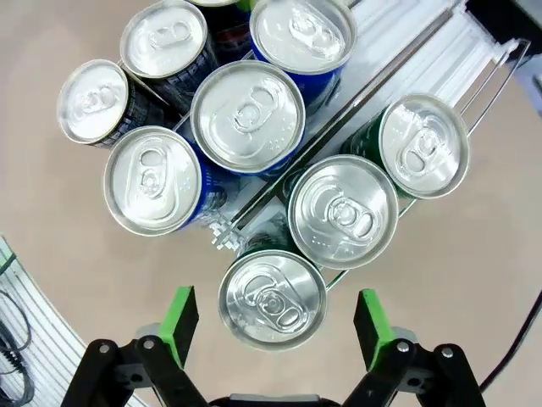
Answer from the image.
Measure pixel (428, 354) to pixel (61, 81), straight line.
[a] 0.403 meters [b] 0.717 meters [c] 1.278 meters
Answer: a
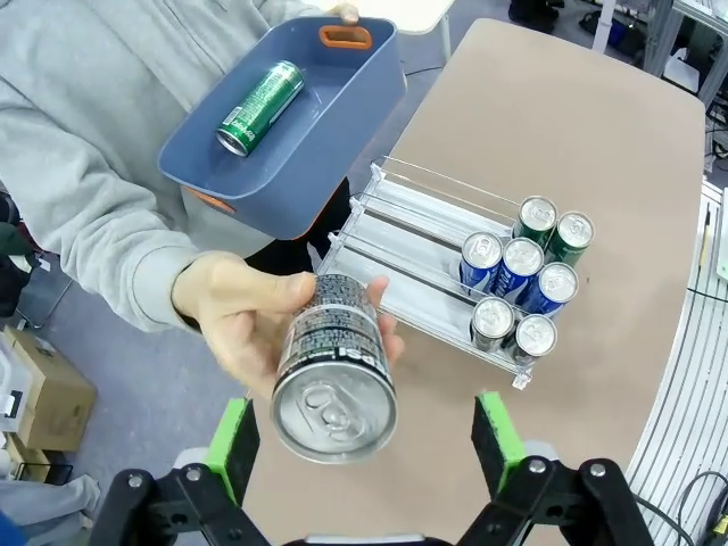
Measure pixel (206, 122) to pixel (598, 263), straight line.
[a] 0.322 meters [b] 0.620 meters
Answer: b
